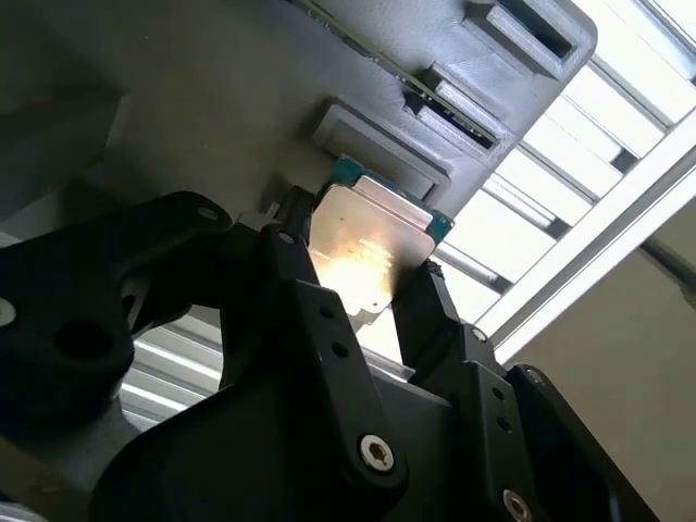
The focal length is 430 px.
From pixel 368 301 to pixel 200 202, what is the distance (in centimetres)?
7.0

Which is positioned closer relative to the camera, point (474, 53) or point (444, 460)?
point (444, 460)

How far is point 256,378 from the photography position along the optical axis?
0.077 m

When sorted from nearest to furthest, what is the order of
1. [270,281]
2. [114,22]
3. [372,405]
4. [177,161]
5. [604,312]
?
[372,405] < [270,281] < [114,22] < [177,161] < [604,312]

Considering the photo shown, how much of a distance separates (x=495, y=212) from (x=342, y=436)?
16.7 centimetres

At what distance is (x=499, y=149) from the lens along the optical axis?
15.6cm

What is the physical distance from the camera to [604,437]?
1.632 meters

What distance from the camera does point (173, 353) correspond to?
24.9cm

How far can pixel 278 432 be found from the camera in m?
0.068

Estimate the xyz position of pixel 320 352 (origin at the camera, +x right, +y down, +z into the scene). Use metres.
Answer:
(-0.005, 0.016, 0.075)

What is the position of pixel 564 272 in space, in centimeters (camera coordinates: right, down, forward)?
(11.4, 0.6, 22.3)

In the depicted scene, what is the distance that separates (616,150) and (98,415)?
0.213 m

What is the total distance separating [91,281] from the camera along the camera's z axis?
71mm

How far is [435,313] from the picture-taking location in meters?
0.133

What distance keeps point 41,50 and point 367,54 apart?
0.397 feet

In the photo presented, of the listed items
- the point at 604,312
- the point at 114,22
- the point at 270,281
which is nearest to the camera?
the point at 270,281

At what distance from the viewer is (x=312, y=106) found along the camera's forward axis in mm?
171

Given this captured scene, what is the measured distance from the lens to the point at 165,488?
0.173ft

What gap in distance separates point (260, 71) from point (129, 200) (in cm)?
8.3

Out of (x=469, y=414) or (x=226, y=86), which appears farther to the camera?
(x=226, y=86)

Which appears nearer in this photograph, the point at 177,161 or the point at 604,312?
the point at 177,161

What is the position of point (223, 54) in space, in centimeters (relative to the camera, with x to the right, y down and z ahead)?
(-4.6, -7.7, 16.0)

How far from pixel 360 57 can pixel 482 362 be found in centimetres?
11.9
